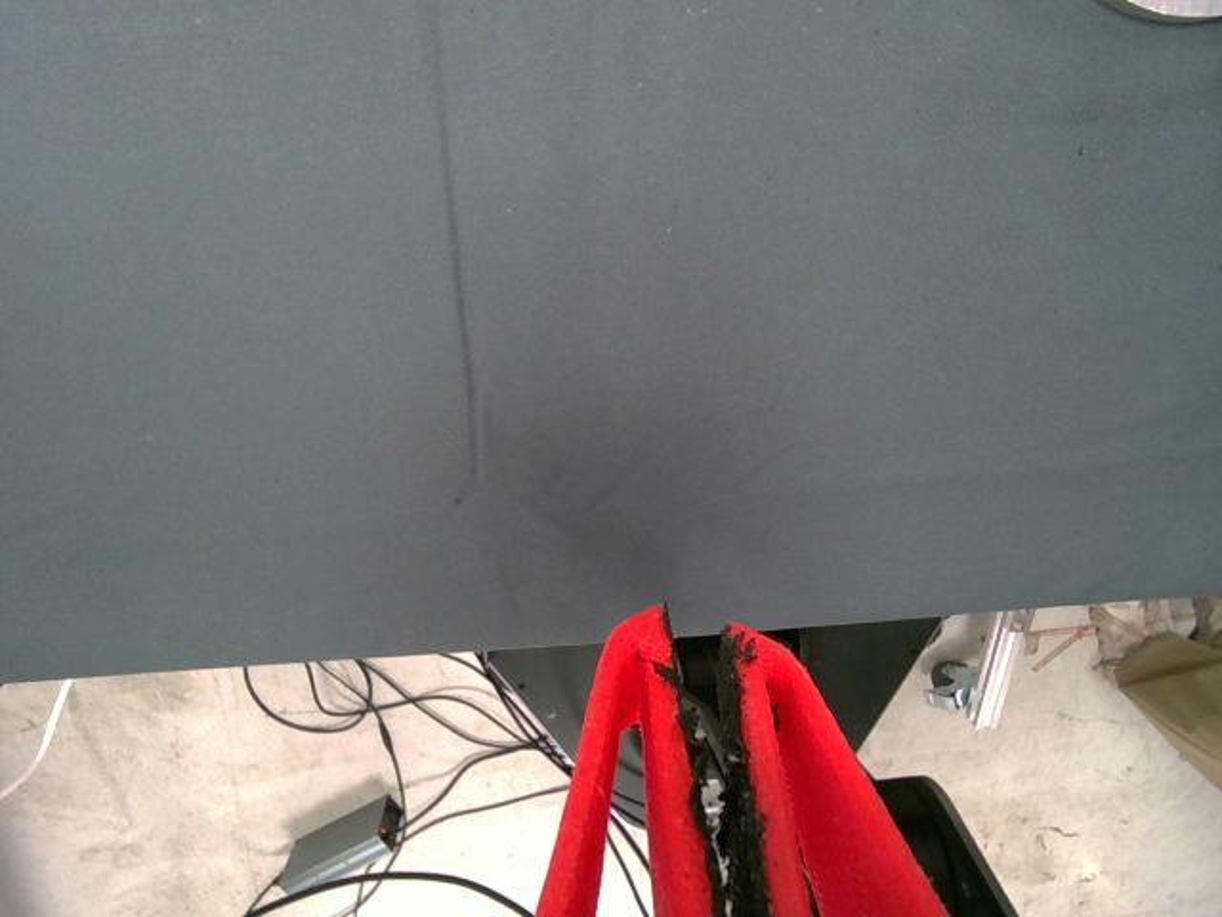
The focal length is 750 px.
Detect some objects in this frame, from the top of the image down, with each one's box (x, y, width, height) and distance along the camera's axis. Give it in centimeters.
1. brown bag: [1115, 634, 107, 155], 144.7 cm
2. grey power adapter: [277, 797, 126, 97], 135.4 cm

